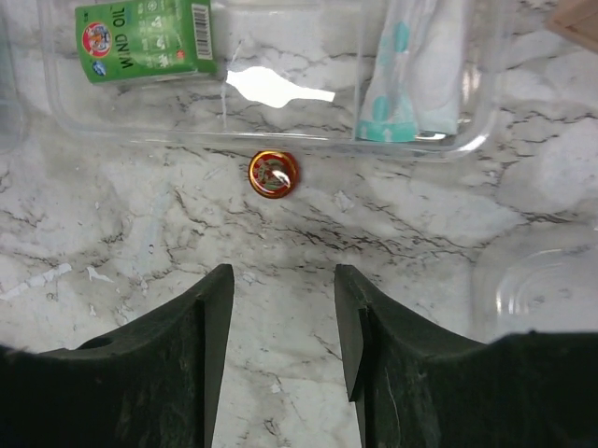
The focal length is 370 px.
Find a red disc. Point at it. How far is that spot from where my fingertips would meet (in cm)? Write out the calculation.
Where the fingertips would meet: at (283, 270), depth ~ 14.9 cm
Red disc: at (273, 168), depth ~ 18.5 cm
Ahead = object depth - fingertip depth = 18.5 - 14.9 = 3.6 cm
Right of the fingertips ~ -0.7 cm
Down from the fingertips ~ -4.7 cm
Distance = sqrt(ahead**2 + right**2 + down**2) = sqrt(3.6**2 + (-0.7)**2 + (-4.7)**2) = 6.0 cm
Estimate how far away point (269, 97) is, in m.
0.18
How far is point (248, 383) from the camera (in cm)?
22.7
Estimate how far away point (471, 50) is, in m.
0.17
